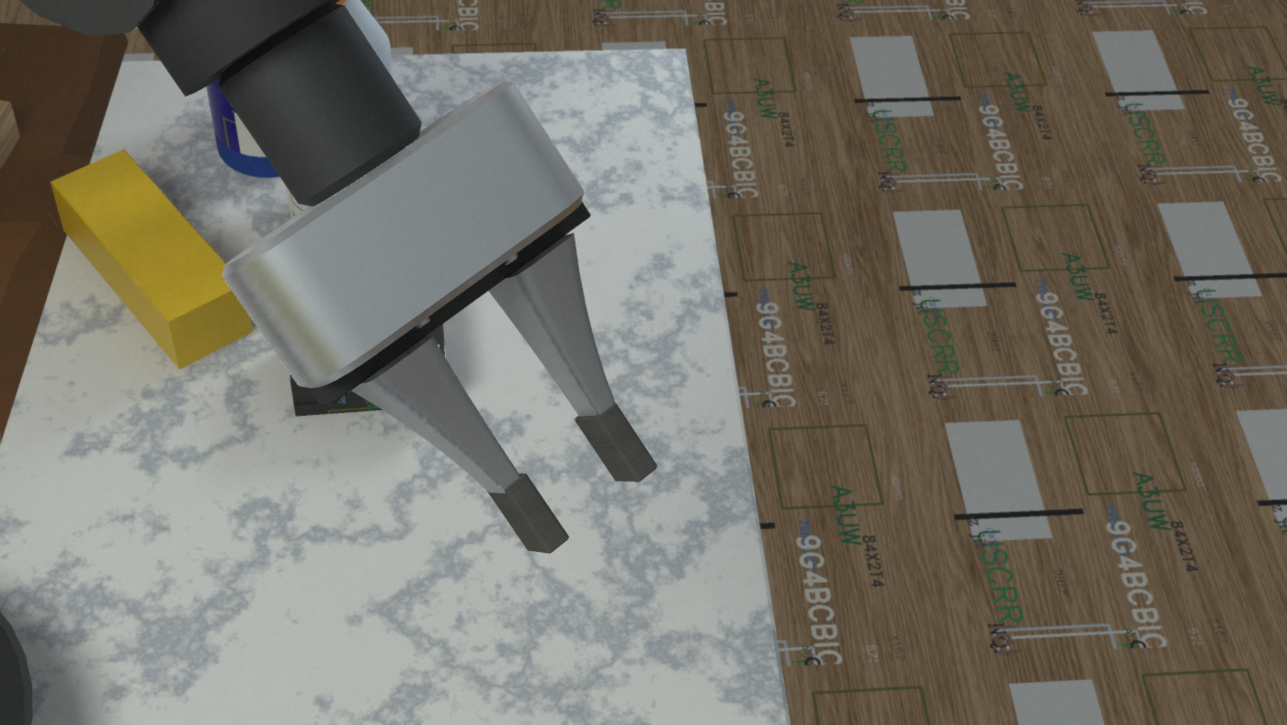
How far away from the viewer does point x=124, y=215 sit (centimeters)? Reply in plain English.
Maybe 90.9 cm.
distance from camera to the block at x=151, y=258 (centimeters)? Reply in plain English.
Roughly 89.1 cm.
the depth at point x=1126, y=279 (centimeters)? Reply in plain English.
204.7 cm.
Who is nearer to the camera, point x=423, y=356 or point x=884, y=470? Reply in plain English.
Point x=423, y=356.
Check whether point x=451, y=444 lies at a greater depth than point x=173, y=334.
Nope
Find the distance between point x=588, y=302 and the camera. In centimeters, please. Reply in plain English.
93.3 cm or so.
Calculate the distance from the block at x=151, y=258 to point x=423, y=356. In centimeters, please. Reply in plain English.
roughly 38.4 cm
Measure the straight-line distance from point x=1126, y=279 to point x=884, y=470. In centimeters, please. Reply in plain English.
Around 39.9 cm.
